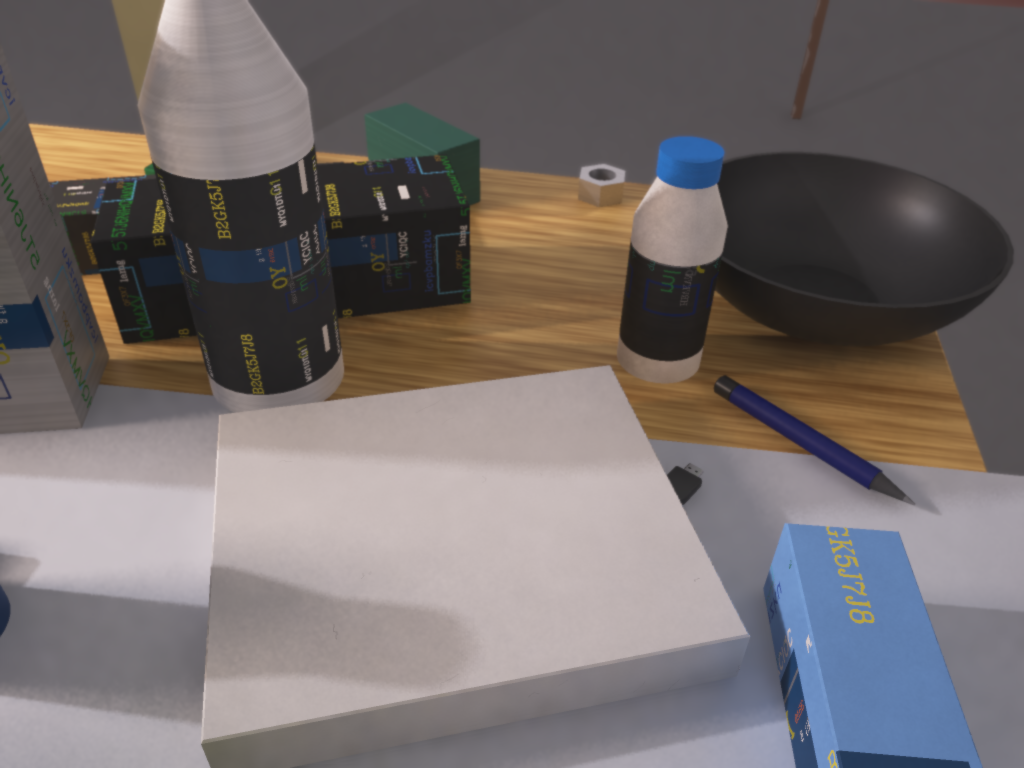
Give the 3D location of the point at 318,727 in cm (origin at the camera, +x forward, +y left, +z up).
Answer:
(27.8, 6.3, -11.2)

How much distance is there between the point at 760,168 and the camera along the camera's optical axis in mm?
557

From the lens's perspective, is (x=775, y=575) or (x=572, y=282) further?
(x=572, y=282)

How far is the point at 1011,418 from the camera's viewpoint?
1742 millimetres

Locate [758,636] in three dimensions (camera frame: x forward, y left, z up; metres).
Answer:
(0.335, -0.097, -0.099)

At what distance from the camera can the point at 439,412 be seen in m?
0.394

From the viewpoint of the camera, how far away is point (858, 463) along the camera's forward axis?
39.7 cm

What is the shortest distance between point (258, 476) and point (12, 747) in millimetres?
127

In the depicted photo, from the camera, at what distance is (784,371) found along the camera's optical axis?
1.536 ft

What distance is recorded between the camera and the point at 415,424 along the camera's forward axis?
1.270 ft

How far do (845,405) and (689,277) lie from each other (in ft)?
0.370

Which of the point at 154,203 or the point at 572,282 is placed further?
the point at 572,282

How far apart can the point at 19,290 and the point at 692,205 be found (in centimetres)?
30.2

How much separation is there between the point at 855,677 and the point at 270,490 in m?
0.231

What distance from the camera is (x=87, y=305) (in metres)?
0.437

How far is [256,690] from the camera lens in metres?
0.283

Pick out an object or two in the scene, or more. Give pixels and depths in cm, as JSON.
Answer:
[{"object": "nut", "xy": [601, 185], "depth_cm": 60.3}, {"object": "box", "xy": [447, 569], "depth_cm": 32.4}]

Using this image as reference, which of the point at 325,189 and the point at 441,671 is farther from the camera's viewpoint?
the point at 325,189
